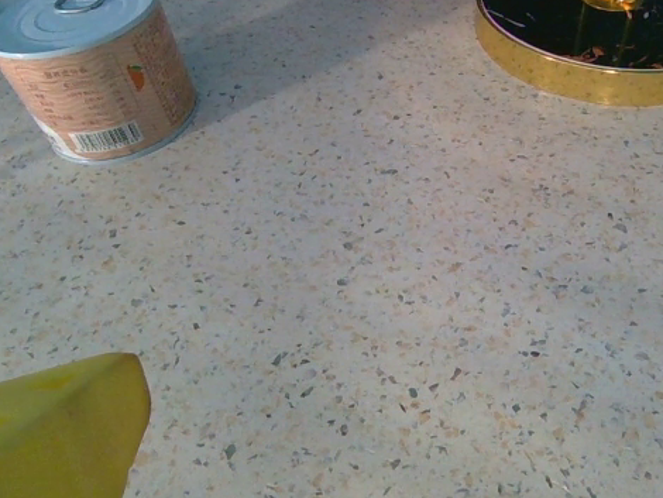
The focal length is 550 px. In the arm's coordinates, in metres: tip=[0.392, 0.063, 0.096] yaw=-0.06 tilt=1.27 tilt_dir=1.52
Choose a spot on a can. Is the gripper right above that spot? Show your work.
Can: pixel (81, 43)
Going straight down, the gripper lands: below the image
Error right in the image: about -0.138 m
Error up in the image: about 0.155 m
Image right, in the arm's axes = (cos(yaw), sin(yaw)) = (cos(-0.06), sin(-0.06)) = (0.998, -0.060)
Image up, in the arm's axes = (-sin(yaw), cos(yaw)) = (0.060, 0.998)
Move = error right * image right + error up * image up = -0.138 * (0.998, -0.060) + 0.155 * (0.060, 0.998) = (-0.128, 0.163) m
Goal = tip + move = (0.392, 0.063) + (-0.128, 0.163) = (0.264, 0.226) m
Length of the move = sqrt((-0.128)^2 + 0.163^2) = 0.207 m
Lined up (within 0.02 m)? 0.207 >= 0.02, so no
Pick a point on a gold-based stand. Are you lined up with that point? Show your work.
Gold-based stand: pixel (608, 23)
Going straight down, the gripper lands: below the image
Error right in the image: about 0.103 m
Error up in the image: about 0.232 m
Image right, in the arm's axes = (cos(yaw), sin(yaw)) = (cos(-0.06), sin(-0.06)) = (0.998, -0.060)
Image up, in the arm's axes = (-sin(yaw), cos(yaw)) = (0.060, 0.998)
Move = error right * image right + error up * image up = 0.103 * (0.998, -0.060) + 0.232 * (0.060, 0.998) = (0.117, 0.225) m
Goal = tip + move = (0.392, 0.063) + (0.117, 0.225) = (0.509, 0.288) m
Length of the move = sqrt(0.117^2 + 0.225^2) = 0.254 m
Lined up (within 0.02 m)? 0.254 >= 0.02, so no
